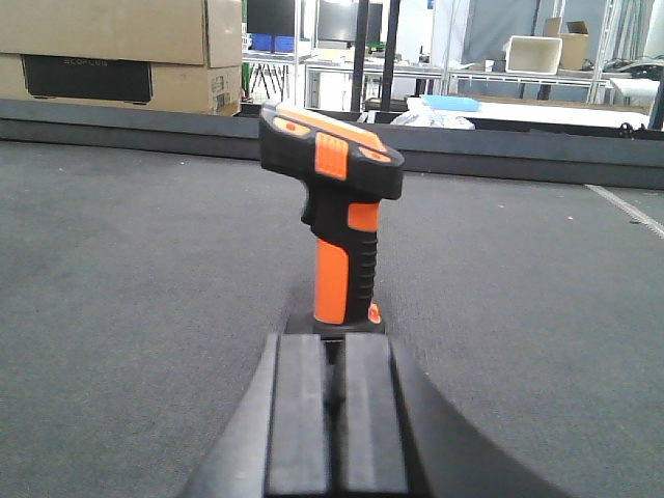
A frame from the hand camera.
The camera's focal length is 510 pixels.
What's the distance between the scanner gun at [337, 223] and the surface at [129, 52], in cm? 79.1 centimetres or so.
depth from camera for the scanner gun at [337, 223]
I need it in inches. Its depth is about 13.9 inches.
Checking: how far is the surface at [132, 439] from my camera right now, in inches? Estimated at 12.2 inches.
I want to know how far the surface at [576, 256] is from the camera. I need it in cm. Around 60.8 centimetres.
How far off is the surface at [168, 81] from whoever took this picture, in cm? Close to 98.1 centimetres.
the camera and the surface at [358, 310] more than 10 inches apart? Yes.
